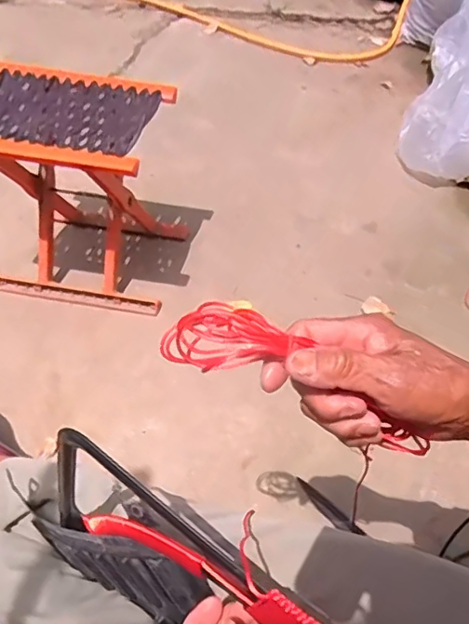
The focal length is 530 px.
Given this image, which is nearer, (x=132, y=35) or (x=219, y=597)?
(x=219, y=597)

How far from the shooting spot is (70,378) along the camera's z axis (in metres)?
0.96

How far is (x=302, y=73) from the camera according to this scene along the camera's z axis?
1.85 metres

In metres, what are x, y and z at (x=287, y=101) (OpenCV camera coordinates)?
(0.169, -0.647, 1.727)

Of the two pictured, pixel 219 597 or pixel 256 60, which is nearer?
pixel 219 597

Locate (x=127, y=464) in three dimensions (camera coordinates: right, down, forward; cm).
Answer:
(-17.3, 24.8, 84.4)

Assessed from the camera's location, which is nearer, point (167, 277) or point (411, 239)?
point (167, 277)

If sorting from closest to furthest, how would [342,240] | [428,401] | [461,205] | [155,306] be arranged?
[428,401] → [155,306] → [342,240] → [461,205]

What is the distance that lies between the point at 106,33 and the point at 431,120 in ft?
3.85

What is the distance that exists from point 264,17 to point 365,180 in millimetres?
1089

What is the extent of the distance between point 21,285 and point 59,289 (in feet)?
0.24

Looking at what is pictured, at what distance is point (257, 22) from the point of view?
2.07 m

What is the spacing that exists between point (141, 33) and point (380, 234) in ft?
3.91

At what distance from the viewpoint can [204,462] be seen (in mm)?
844

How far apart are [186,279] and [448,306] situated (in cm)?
54.9

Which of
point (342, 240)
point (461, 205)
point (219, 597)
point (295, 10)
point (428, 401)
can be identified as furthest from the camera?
point (295, 10)

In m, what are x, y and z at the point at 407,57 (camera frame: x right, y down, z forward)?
(0.603, -0.872, 1.904)

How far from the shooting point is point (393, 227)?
128.5 centimetres

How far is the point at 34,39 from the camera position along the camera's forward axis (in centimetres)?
190.8

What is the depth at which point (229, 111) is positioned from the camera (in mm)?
1648

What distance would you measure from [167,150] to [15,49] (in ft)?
2.66

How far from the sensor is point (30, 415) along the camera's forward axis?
0.91 meters

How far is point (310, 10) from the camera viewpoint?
221.5 centimetres
